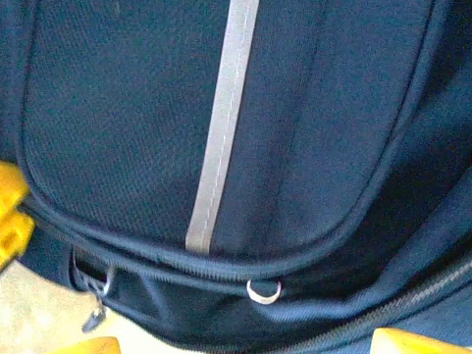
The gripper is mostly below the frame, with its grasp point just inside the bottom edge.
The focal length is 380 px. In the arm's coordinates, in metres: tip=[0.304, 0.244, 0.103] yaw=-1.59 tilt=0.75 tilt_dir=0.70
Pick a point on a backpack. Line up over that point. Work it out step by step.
Backpack: at (282, 162)
Spot straight below the gripper: (330, 310)
Error right in the image ≈ -0.006 m
Error up in the image ≈ 0.054 m
Image right, in the arm's axes = (cos(yaw), sin(yaw)) = (cos(-1.59), sin(-1.59)) = (-0.019, -1.000)
Image up, in the arm's axes = (-sin(yaw), cos(yaw)) = (1.000, -0.019)
Move = error right * image right + error up * image up = -0.006 * (-0.019, -1.000) + 0.054 * (1.000, -0.019) = (0.054, 0.005) m
Target = tip + move = (0.304, 0.244) + (0.054, 0.005) = (0.358, 0.249) m
Length of the move = sqrt(0.054^2 + 0.005^2) = 0.054 m
Lined up before moving (within 0.02 m)? 0.054 >= 0.02, so no
